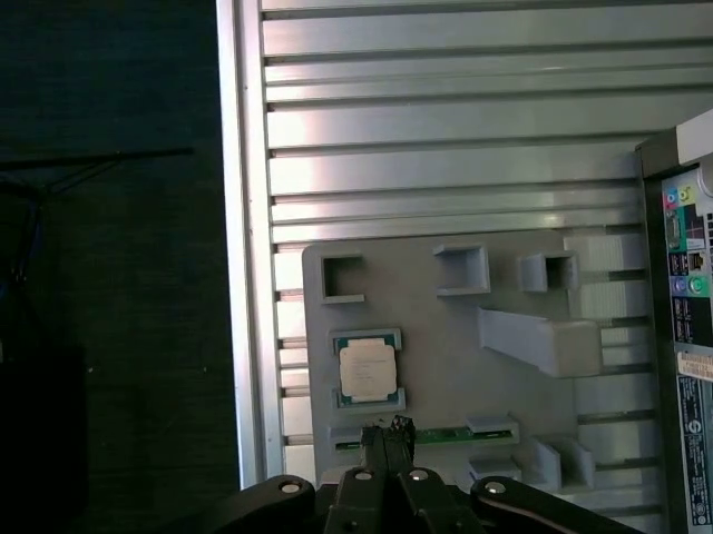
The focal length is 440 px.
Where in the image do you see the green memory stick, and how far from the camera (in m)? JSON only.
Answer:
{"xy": [446, 435], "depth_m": 0.343}

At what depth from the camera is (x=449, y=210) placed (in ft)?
1.221

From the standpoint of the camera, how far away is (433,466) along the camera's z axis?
1.174 feet

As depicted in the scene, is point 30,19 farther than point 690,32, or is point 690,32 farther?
point 30,19

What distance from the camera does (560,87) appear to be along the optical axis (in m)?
0.376

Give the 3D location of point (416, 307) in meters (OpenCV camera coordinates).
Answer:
(0.050, 0.028, 0.362)

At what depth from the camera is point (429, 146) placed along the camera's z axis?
374 millimetres

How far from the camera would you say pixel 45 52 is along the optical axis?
123.2cm

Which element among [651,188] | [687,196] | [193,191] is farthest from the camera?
[193,191]

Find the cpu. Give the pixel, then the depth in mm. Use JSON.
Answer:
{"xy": [367, 371], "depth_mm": 344}

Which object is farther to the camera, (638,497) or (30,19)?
(30,19)

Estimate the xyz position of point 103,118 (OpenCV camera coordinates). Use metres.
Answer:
(-0.706, -0.434, 1.224)

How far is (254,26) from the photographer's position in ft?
1.222

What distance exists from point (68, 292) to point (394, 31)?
1.194 metres

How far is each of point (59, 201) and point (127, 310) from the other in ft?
1.183

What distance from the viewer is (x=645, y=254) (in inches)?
14.47

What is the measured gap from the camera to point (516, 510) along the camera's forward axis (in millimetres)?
100

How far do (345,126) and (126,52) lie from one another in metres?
1.178

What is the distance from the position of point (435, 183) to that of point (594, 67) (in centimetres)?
17.3
